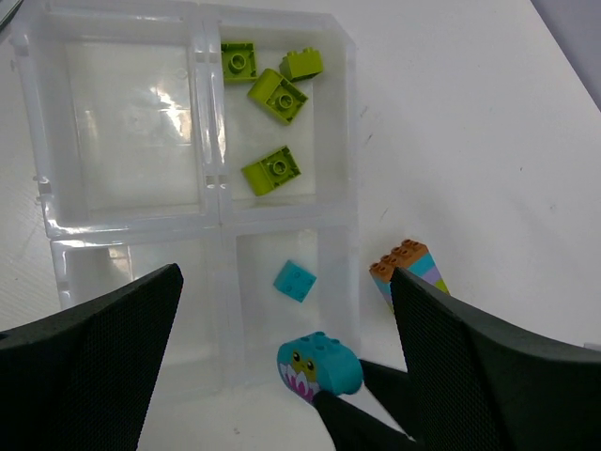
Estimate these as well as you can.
After a quarter turn clockwise of the image, which of the lime green brick @ (297, 66) or the small teal brick @ (295, 281) lies closer to the left edge? The small teal brick
If the photo is cropped starting at the upper edge, would the lime green brick @ (297, 66) be removed before the lime green lego @ (276, 168)? Yes
